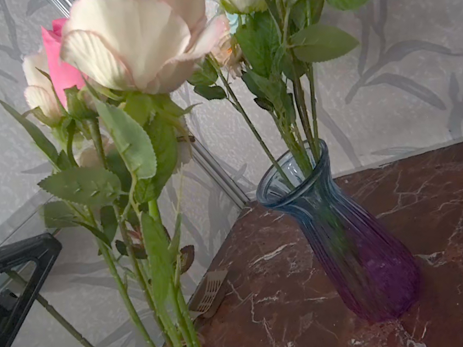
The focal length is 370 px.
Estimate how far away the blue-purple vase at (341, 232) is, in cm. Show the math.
Real size ≈ 23.6 cm
Edges: (279, 158), (407, 309)
Size in pixels = sqrt((407 - 279)^2 + (309 - 158)^2) = 198 px
Depth = focal length * real size / size in pixels = 370 * 23.6 / 198 = 44.1 cm
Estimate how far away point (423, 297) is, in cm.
46.1
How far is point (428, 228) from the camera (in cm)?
53.4
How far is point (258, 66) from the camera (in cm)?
37.2
